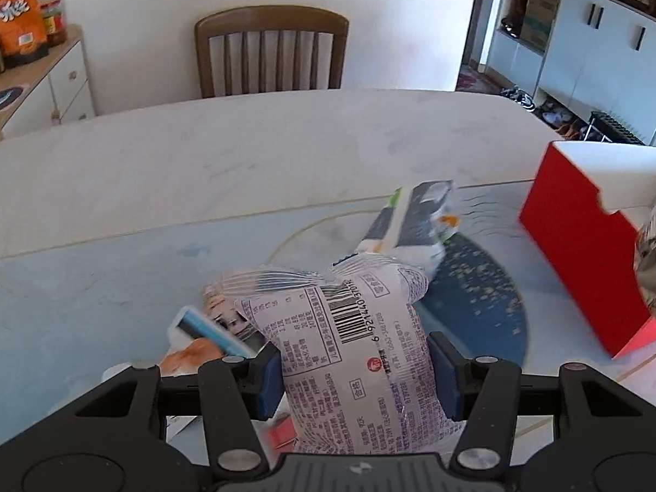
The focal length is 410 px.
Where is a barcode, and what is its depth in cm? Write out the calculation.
Pixel: (347, 315)
Endpoints: (337, 286), (357, 340)
Size in the image = √((357 - 337)² + (340 - 286)²) = 58 px
Physical size ≈ 2.0 cm
Depth = focal length × physical size / size in the image = 410 × 2.0 / 58 = 14.1 cm
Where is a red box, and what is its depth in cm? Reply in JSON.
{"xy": [592, 195], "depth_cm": 34.0}
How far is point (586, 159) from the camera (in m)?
0.419
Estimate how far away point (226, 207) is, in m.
0.426
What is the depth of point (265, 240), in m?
0.396
